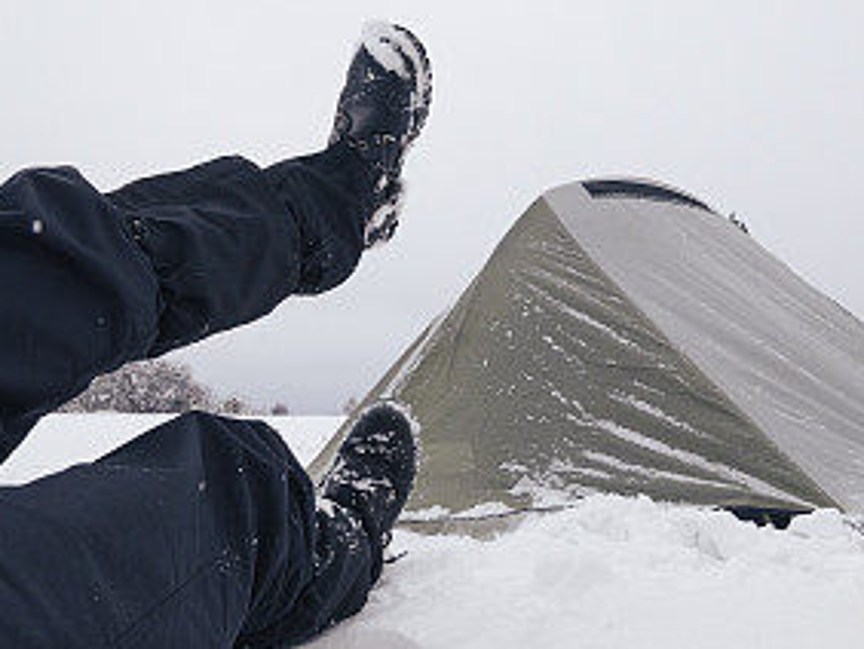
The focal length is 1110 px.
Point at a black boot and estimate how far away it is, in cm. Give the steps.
Position in the image: (344, 534)
Opposite edges: (280, 647), (409, 414)
Size in the image = sqrt((409 - 280)^2 + (647 - 414)^2) = 266 px
Real size: about 25.0 cm
Distance from the camera = focal length * real size / size in the image = 1110 * 25.0 / 266 = 104.3 cm
